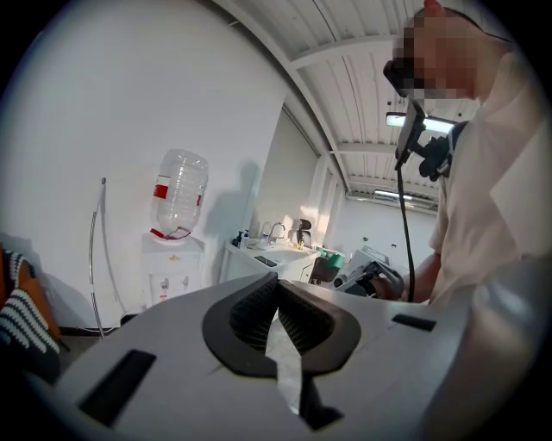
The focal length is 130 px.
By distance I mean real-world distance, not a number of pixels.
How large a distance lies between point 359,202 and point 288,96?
4677 millimetres

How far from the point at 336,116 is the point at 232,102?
180.6cm

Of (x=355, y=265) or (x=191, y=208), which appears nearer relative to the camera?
(x=355, y=265)

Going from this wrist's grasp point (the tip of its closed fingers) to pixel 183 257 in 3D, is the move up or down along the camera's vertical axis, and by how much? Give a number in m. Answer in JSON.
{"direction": "down", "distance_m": 0.134}

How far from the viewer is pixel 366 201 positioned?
4.487 m

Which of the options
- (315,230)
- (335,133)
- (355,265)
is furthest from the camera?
(315,230)

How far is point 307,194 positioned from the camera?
2467 millimetres

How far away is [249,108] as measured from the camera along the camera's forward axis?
35.86 inches

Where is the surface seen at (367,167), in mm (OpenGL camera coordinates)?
(2428, 1345, -2967)

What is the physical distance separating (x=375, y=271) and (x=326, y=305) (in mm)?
136

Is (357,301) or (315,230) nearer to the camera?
(357,301)

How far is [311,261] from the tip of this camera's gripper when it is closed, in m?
1.452

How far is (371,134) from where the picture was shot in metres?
1.828

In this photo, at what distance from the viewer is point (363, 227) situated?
4.521m

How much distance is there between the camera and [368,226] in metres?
4.431

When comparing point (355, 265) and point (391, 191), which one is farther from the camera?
point (391, 191)

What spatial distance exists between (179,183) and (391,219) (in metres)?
5.912

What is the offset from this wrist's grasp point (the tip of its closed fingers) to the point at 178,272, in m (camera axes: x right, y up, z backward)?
(-0.503, -0.225, -0.426)

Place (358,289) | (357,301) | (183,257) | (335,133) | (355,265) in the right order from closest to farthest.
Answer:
(357,301) → (358,289) → (355,265) → (183,257) → (335,133)

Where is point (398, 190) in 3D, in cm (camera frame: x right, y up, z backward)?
(366.4, 81.3, -308.5)

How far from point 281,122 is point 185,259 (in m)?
1.802

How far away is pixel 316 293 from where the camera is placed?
0.083 m

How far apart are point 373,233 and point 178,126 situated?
5.803 meters

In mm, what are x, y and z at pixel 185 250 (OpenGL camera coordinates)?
(-447, -159, -545)

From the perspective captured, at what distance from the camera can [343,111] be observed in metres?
1.565

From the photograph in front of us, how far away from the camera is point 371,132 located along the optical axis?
5.794 feet

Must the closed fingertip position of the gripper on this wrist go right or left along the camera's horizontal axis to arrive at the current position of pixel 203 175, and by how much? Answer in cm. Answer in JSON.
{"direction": "left", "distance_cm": 39.4}
